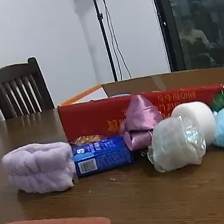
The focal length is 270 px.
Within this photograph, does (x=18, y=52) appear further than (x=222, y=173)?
Yes

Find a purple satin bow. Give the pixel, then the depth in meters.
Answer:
(140, 123), 0.324 meters

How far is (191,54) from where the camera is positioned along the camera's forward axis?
2.099 metres

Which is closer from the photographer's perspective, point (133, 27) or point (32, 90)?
point (32, 90)

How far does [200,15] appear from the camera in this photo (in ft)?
6.478

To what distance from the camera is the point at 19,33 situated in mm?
1356

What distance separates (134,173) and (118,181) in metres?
0.024

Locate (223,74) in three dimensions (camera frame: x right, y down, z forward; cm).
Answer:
(25.3, -9.7, 57.7)

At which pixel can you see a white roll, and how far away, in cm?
(196, 115), 31.6 cm

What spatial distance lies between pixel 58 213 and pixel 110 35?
190.5 centimetres

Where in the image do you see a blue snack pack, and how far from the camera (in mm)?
[102,157], 332 mm

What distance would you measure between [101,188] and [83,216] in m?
0.053

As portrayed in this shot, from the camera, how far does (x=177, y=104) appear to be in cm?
40.6

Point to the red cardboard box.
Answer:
[110, 112]

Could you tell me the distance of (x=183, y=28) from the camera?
6.692 feet

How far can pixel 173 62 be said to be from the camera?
81.75 inches

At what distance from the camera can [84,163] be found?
329 millimetres

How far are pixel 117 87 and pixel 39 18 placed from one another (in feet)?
3.704

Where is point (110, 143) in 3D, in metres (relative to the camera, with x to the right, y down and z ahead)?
(-0.002, 0.042, 0.352)

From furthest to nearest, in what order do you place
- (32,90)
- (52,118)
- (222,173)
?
1. (32,90)
2. (52,118)
3. (222,173)

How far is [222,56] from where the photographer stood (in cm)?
204.4
